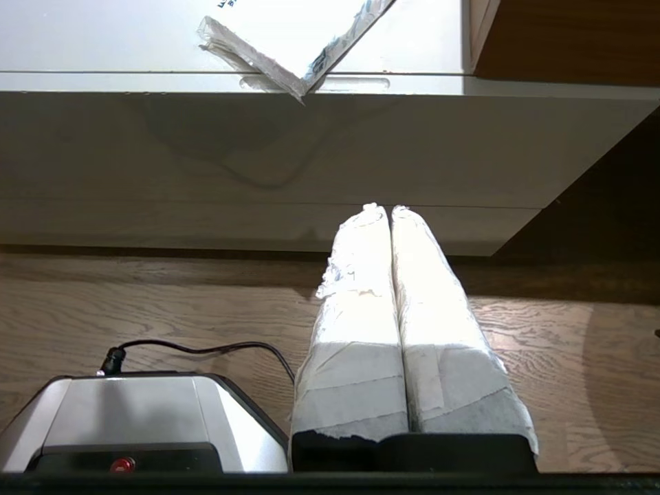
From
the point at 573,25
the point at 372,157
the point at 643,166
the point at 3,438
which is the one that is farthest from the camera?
the point at 643,166

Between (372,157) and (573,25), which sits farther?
(372,157)

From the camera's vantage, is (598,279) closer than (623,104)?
No

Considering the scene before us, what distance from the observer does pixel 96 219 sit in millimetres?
718

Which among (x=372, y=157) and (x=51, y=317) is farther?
(x=51, y=317)

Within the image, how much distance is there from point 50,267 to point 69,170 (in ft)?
1.805

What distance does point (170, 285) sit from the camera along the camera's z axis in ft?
3.117

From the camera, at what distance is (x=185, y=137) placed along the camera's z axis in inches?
17.56

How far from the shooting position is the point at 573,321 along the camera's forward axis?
0.865 m

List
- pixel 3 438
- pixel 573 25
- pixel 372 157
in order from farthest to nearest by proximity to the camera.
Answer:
1. pixel 3 438
2. pixel 372 157
3. pixel 573 25

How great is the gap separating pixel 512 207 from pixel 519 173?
0.111 meters

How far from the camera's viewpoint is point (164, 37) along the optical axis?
386mm

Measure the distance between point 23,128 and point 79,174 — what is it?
0.357 feet

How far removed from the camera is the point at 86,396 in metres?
0.650

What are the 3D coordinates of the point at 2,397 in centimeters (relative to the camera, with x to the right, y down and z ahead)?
(-65.6, 30.2, 91.3)

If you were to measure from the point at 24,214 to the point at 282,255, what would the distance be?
17.77 inches

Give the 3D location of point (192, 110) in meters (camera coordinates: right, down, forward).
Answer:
(-0.121, -0.121, 0.399)

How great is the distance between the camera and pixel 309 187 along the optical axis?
0.549 metres

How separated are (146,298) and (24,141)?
1.737 ft

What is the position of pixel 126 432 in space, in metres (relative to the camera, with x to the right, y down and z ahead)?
(-0.285, 0.259, 0.633)

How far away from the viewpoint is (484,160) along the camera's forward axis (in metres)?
0.455

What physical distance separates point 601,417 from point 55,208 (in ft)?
3.350

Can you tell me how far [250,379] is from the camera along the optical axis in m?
0.887
